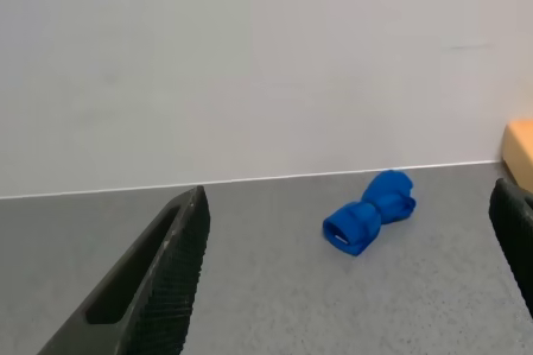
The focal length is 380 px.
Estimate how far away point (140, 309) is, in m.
0.075
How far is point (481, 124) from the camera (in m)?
0.694
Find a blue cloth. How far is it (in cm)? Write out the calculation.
Location: (369, 214)
Endpoints: (334, 245), (410, 181)
Span in the image = sqrt((410 - 334)^2 + (245 - 181)^2) = 99 px
True span ≈ 16.7 cm
Depth = focal length * true span / span in the image = 380 * 16.7 / 99 = 64.1 cm
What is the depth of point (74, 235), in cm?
71.8
